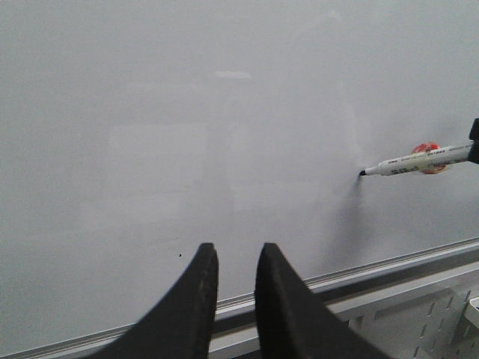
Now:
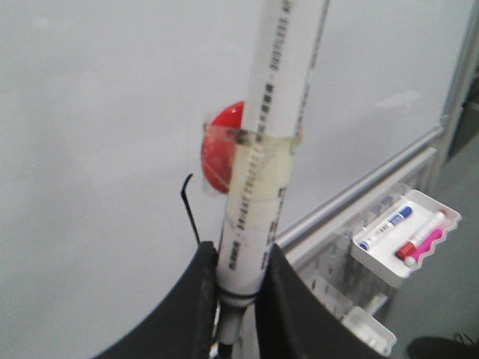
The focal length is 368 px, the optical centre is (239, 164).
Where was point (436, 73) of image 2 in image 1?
out of view
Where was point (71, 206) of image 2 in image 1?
[296, 165]
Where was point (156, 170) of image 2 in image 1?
[344, 161]
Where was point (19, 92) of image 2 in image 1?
[300, 87]
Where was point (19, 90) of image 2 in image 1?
[300, 86]
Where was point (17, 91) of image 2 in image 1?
[299, 86]
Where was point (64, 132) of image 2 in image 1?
[310, 117]
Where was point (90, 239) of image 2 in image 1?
[297, 193]
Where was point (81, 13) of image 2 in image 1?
[340, 50]
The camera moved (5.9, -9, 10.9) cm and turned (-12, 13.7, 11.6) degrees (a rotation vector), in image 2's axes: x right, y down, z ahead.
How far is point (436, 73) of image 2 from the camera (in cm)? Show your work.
Same point in image 1: out of view, so can't triangulate
Depth ≈ 52.5 cm
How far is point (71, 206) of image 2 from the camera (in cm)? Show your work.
Same point in image 1: (296, 165)
Lens distortion: small
Without the rotation = (296, 165) rotated by (12, -13.7, -11.6) degrees = (199, 85)
Disparity in x = 199 - 71 = 128 px
Pixels from centre = 199 - 239 = -40 px
Depth = (focal length × move right - pixels from centre × move ahead) / disparity = (368 × 5.9 - (-40) × 10.9) / 128 = (2171.2 - (-436)) / 128 = 2607.2 / 128 = 20.4 cm
